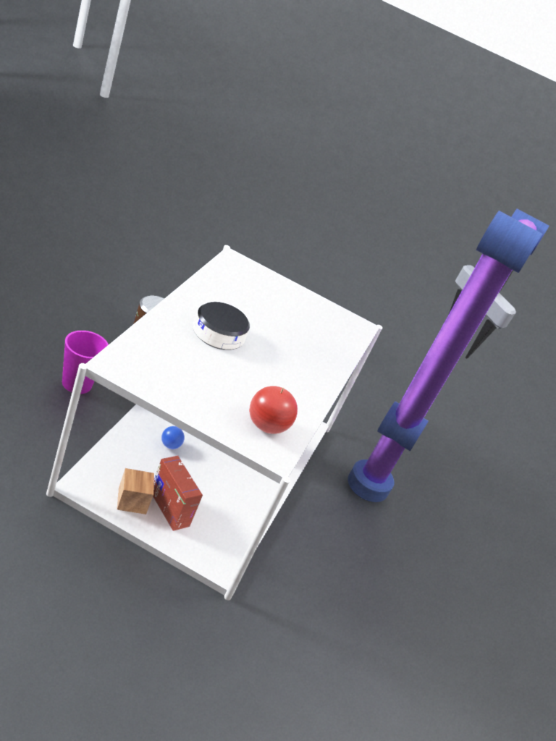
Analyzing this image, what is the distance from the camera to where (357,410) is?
1.709 metres

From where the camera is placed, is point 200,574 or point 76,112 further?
point 76,112

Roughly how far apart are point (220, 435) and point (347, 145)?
81.44 inches

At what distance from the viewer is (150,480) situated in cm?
127.6

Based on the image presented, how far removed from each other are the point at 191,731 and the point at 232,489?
16.89 inches

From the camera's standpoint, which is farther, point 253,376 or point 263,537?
point 263,537

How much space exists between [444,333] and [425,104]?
2.727 metres

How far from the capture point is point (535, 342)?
2233mm

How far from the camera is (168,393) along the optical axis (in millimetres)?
1133

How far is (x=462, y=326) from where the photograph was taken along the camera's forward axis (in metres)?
1.235

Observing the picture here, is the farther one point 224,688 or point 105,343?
point 105,343

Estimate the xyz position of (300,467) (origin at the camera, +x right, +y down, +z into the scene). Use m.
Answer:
(0.041, 0.177, 1.489)

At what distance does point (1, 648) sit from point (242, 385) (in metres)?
0.475

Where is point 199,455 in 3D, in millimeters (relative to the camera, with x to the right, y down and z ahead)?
(-136, 148, 1424)

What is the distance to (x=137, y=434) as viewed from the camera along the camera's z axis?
4.633ft

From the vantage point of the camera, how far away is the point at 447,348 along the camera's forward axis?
1.271m

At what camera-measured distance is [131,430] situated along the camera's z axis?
141.5 cm

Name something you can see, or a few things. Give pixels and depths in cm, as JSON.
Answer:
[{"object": "can", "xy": [221, 325], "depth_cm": 124.1}, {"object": "box", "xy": [176, 493], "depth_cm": 125.1}]
